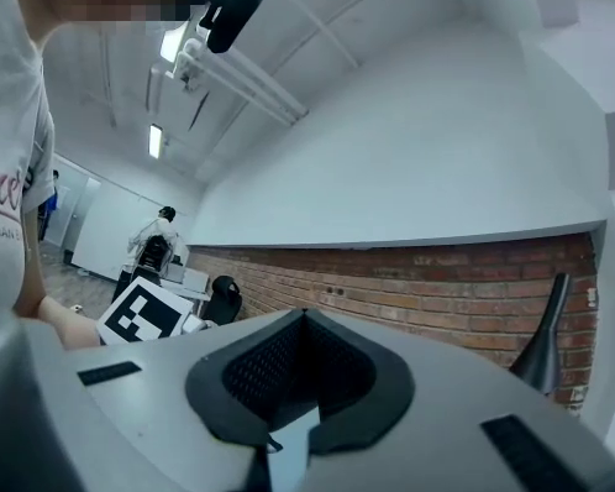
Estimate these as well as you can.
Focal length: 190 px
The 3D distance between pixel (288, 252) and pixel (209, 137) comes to 2.60 m.
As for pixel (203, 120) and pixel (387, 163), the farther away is pixel (203, 120).
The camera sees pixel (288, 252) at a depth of 1.39 m.
